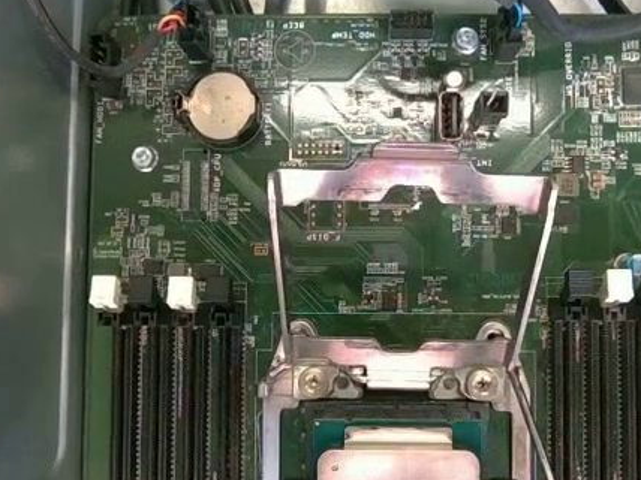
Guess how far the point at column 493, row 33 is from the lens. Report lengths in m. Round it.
0.17 m
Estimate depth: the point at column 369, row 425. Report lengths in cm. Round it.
16 cm
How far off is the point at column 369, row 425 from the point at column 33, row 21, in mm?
135 mm
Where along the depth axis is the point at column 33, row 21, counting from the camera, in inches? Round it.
6 in
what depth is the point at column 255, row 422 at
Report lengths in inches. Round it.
7 in
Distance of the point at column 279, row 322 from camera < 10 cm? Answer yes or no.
no
